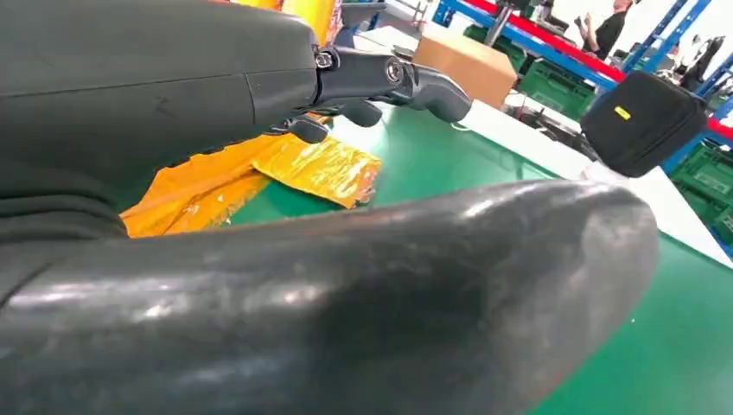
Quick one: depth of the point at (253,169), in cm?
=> ~40.0 centimeters
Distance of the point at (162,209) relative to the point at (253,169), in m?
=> ~0.109 meters
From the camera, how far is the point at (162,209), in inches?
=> ~12.4 inches
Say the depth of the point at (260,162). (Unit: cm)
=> ~40.2 centimeters
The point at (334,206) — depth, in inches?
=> ~15.3 inches
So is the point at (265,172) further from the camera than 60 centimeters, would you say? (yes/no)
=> no
